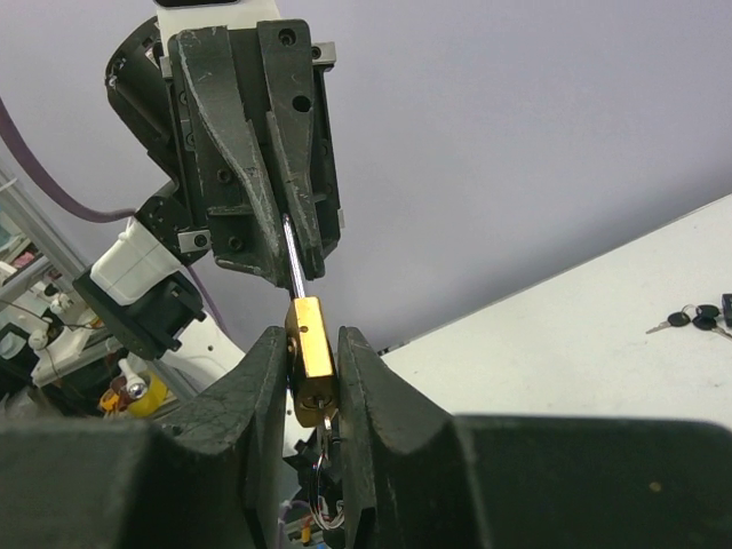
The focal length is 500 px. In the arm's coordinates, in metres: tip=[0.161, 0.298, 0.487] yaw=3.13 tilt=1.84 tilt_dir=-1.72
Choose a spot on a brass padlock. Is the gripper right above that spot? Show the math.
Brass padlock: at (310, 349)
Where the gripper would land: below the picture
Gap right in the picture ≈ 0.004 m
Gap up in the picture ≈ -0.016 m (as if seen from straight overhead; perspective puts the point's pixel above the landing spot)
Picture right, in the arm's axes = (cos(yaw), sin(yaw)) = (cos(3.13), sin(3.13)) = (-1.000, 0.012)
Picture up, in the arm's axes = (-sin(yaw), cos(yaw)) = (-0.012, -1.000)
Move = gap right × picture right + gap up × picture up = 0.004 × (-1.000, 0.012) + (-0.016) × (-0.012, -1.000) = (-0.004, 0.016) m
New position = tip + move = (0.161, 0.298) + (-0.004, 0.016) = (0.157, 0.314) m
Distance to move = √((-0.004)² + 0.016²) = 0.016 m
Lined up (within 0.02 m)? 0.016 < 0.02, so yes
